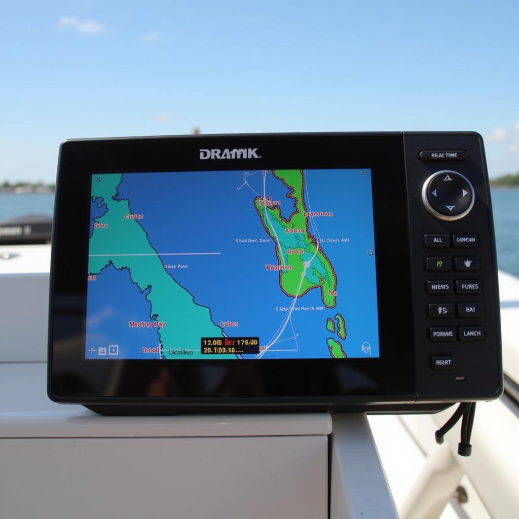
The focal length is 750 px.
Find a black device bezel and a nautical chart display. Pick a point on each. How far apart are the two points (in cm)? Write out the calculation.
Black device bezel: at (214, 371), depth ≈ 47.9 cm
Nautical chart display: at (232, 266), depth ≈ 48.5 cm
Offset in the image plane ≈ 6.8 cm
Depth offset = 48.5 − 47.9 = 0.6 cm
Distance = √(offset in the image plane² + depth offset²) = √(6.8² + 0.6²) = 6.8 cm
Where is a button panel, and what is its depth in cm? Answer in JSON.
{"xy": [452, 294], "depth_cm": 47.7}
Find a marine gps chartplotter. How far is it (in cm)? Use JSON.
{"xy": [272, 272], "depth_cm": 48.5}
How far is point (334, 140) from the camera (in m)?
0.493
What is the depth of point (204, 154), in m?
0.495
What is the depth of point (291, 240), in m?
0.487
